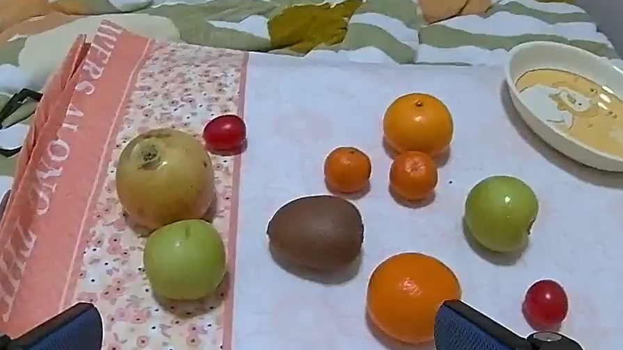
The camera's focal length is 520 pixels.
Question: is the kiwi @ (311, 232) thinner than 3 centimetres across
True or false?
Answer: false

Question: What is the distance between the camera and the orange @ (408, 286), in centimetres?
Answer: about 29.4 centimetres

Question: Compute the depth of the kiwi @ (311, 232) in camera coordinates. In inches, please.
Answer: about 13.1 inches

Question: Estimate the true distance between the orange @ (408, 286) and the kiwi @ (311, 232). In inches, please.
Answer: about 2.8 inches

